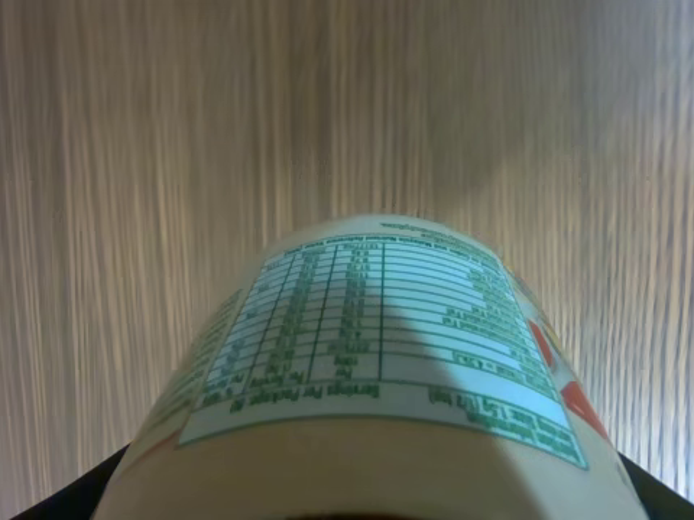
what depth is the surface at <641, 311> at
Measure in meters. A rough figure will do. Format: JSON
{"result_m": 0.16}

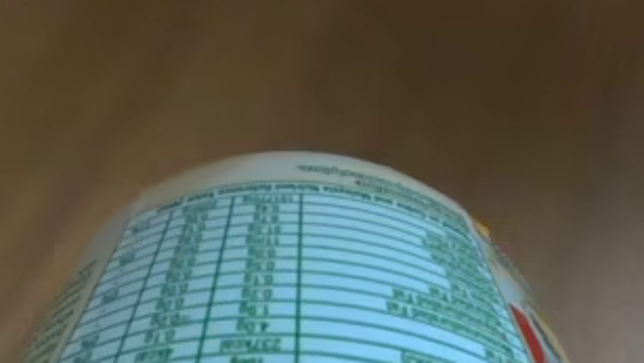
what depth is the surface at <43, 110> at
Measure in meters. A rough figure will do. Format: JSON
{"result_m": 0.33}

